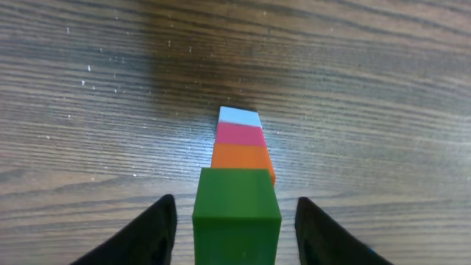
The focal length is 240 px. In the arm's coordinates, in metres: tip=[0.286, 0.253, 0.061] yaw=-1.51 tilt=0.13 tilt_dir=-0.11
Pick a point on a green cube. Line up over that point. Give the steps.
Green cube: pixel (237, 193)
Where the gripper would land: (235, 209)
Gap right in the image ≈ 0.000 m
Gap up in the image ≈ 0.019 m
Image right, in the arm's axes = (cos(yaw), sin(yaw)) = (cos(-1.51), sin(-1.51)) = (0.061, -0.998)
Image up, in the arm's axes = (-sin(yaw), cos(yaw)) = (0.998, 0.061)
Move = gap right * image right + gap up * image up = 0.000 * (0.061, -0.998) + 0.019 * (0.998, 0.061) = (0.019, 0.001) m
New position = tip + move = (0.286, 0.253) + (0.019, 0.001) = (0.305, 0.254) m
Distance to move = sqrt(0.019^2 + 0.001^2) = 0.019 m
Lined up before moving (within 0.02 m)? 0.019 < 0.02, so yes
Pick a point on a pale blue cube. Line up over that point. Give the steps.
Pale blue cube: pixel (241, 116)
Where the gripper would land: (235, 209)
Gap right in the image ≈ 0.003 m
Gap up in the image ≈ 0.021 m
Image right, in the arm's axes = (cos(yaw), sin(yaw)) = (cos(-1.51), sin(-1.51)) = (0.061, -0.998)
Image up, in the arm's axes = (-sin(yaw), cos(yaw)) = (0.998, 0.061)
Move = gap right * image right + gap up * image up = 0.003 * (0.061, -0.998) + 0.021 * (0.998, 0.061) = (0.021, -0.002) m
New position = tip + move = (0.286, 0.253) + (0.021, -0.002) = (0.307, 0.251) m
Distance to move = sqrt(0.021^2 + (-0.002)^2) = 0.021 m
Lined up before moving (within 0.02 m)? 0.021 >= 0.02, so no
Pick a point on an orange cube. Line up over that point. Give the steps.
Orange cube: pixel (242, 156)
Where the gripper would land: (235, 209)
Gap right in the image ≈ 0.003 m
Gap up in the image ≈ 0.018 m
Image right, in the arm's axes = (cos(yaw), sin(yaw)) = (cos(-1.51), sin(-1.51)) = (0.061, -0.998)
Image up, in the arm's axes = (-sin(yaw), cos(yaw)) = (0.998, 0.061)
Move = gap right * image right + gap up * image up = 0.003 * (0.061, -0.998) + 0.018 * (0.998, 0.061) = (0.018, -0.002) m
New position = tip + move = (0.286, 0.253) + (0.018, -0.002) = (0.304, 0.251) m
Distance to move = sqrt(0.018^2 + (-0.002)^2) = 0.018 m
Lined up before moving (within 0.02 m)? 0.018 < 0.02, so yes
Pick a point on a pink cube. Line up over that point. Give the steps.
Pink cube: pixel (239, 134)
Where the gripper would land: (235, 209)
Gap right in the image ≈ 0.002 m
Gap up in the image ≈ 0.020 m
Image right, in the arm's axes = (cos(yaw), sin(yaw)) = (cos(-1.51), sin(-1.51)) = (0.061, -0.998)
Image up, in the arm's axes = (-sin(yaw), cos(yaw)) = (0.998, 0.061)
Move = gap right * image right + gap up * image up = 0.002 * (0.061, -0.998) + 0.020 * (0.998, 0.061) = (0.020, -0.001) m
New position = tip + move = (0.286, 0.253) + (0.020, -0.001) = (0.306, 0.252) m
Distance to move = sqrt(0.020^2 + (-0.001)^2) = 0.02002 m
Lined up before moving (within 0.02 m)? 0.02002 >= 0.02, so no
